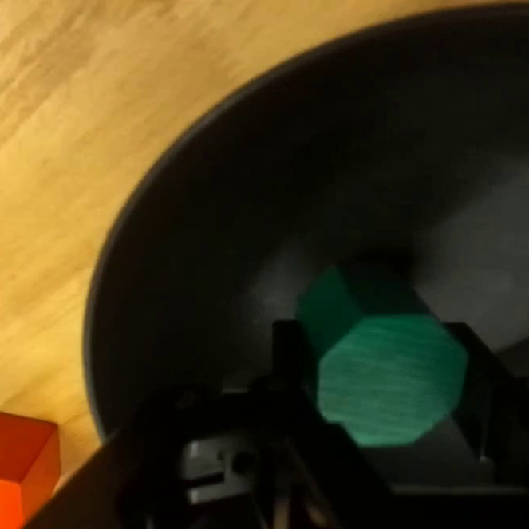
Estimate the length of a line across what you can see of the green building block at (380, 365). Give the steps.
Actual size: about 5.3 cm
Edge pixels: (314, 281), (431, 430)
Apparent size = sqrt((431 - 314)^2 + (430 - 281)^2) = 189 px
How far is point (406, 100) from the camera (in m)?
0.145
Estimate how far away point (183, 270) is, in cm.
15.2
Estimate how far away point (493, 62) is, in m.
0.123
